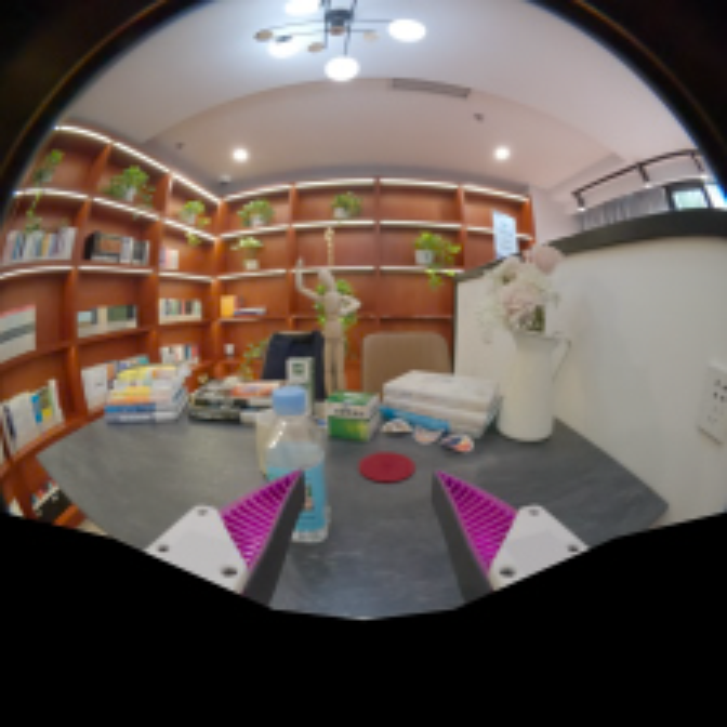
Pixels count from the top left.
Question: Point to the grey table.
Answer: column 358, row 553

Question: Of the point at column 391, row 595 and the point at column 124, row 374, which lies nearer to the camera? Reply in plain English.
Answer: Comparing the point at column 391, row 595 and the point at column 124, row 374, the smaller distance from the camera belongs to the point at column 391, row 595.

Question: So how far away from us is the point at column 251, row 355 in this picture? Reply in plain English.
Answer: In camera coordinates, the point at column 251, row 355 has a depth of 2.6 meters.

